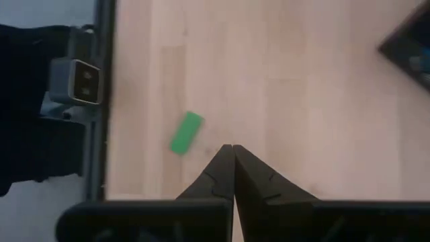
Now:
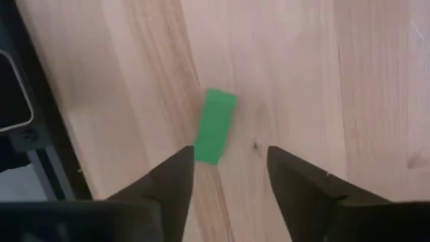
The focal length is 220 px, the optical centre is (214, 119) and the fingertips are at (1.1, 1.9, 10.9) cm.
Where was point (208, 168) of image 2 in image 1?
[176, 157]
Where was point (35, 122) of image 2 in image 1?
[98, 106]
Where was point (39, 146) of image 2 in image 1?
[94, 120]
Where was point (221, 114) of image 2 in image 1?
[192, 126]
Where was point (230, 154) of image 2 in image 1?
[191, 153]
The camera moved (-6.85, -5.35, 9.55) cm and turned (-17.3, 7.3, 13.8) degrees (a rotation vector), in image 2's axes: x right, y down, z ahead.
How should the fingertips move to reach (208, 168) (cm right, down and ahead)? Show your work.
In image 1: (176, 157)
Lens distortion: small
Corrected for the turn = (176, 157) rotated by (17.3, -7.3, -13.8) degrees = (149, 102)
Shift in y = 102 - 168 = -66 px
Pixels from centre = 102 - 119 = -17 px
Depth = (focal length · move down - pixels from centre · move ahead) / shift = (220 · (-5.35) - (-17) · 9.55) / (-66) = (-1177 - (-162.35)) / (-66) = -1014.65 / (-66) = 15.4 cm
Right of the camera = (x - centre x) · depth / focal length = (208 - 214) · 15.4 / 220 = -0.4 cm
Down from the camera = (y - centre y) · depth / focal length = (168 - 119) · 15.4 / 220 = 3.4 cm
Offset = (right, down, depth) - fingertips = (-0.4, 3.4, 15.4) - (1.1, 1.9, 10.9) = (-1.5, 1.5, 4.5) cm
Between the fingers? no
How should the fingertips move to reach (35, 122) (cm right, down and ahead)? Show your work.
In image 1: (98, 106)
Lens distortion: small
Corrected for the turn = (98, 106) rotated by (17.3, -7.3, -13.8) degrees = (44, 69)
Shift in y = 69 - 122 = -53 px
Pixels from centre = 69 - 119 = -50 px
Depth = (focal length · move down - pixels from centre · move ahead) / shift = (220 · (-5.35) - (-50) · 9.55) / (-53) = (-1177 - (-477.5)) / (-53) = -699.5 / (-53) = 13.2 cm
Right of the camera ≈ -10.9 cm
Down from the camera ≈ 0.1 cm
Offset = (right, down, depth) - fingertips = (-10.9, 0.1, 13.2) - (1.1, 1.9, 10.9) = (-12.0, -1.8, 2.3) cm
Between the fingers? no
